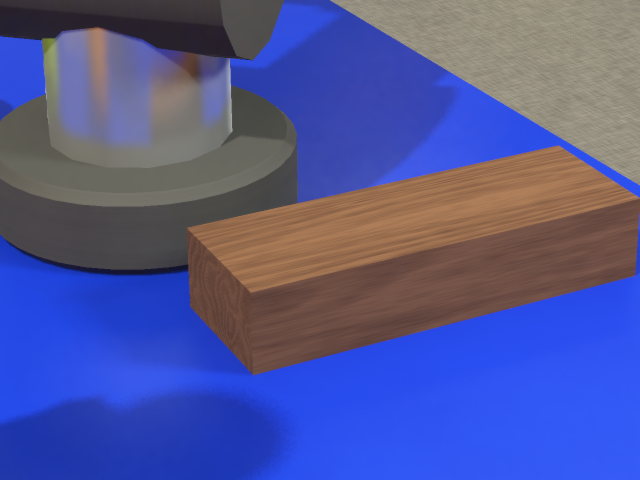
What is the Euclidean distance between the block located at <409, 256> and point <447, 386>?
2.0 inches
Quick one: depth of the block located at <409, 256>?
26.4 inches
Depth order question: does point <481, 82> come after point <373, 164> going away from the camera? Return a boolean.
true
Using depth, how far is point <481, 82> from point <373, 164>?
85.8 inches
Now find how far point <477, 287> is from point <488, 166>.
2.6 inches
Guess how far point <488, 166> is from the lens.
29.0 inches
